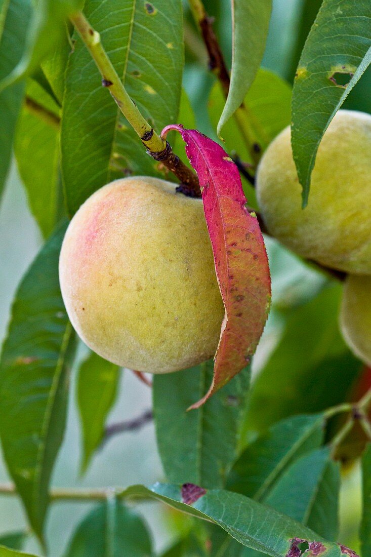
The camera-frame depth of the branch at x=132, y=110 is 0.269m.
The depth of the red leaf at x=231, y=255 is 0.272m.
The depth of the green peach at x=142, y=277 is 0.279m.
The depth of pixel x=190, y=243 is 0.283m.
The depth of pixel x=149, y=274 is 0.279m.
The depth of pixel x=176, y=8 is 0.312m.
